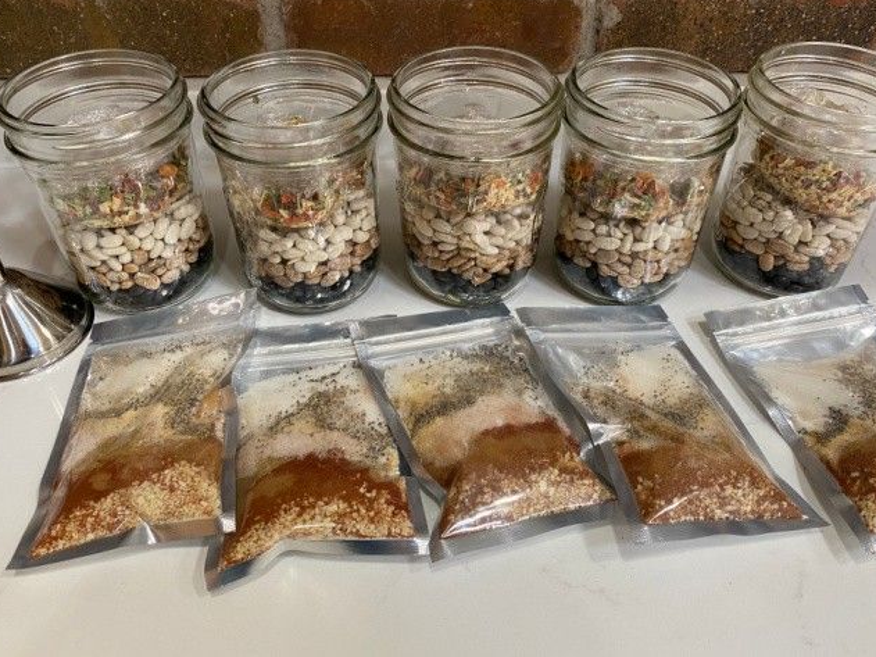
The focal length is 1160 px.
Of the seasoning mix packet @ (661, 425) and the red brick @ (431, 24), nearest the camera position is the seasoning mix packet.
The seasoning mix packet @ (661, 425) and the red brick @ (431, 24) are 0.267m apart.
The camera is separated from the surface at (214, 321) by 0.605m.
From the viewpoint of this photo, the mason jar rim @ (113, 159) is 0.562m away.
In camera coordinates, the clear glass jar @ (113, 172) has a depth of 0.566m.
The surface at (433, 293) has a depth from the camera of 0.627m.
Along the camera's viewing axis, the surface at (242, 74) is 0.600m out.
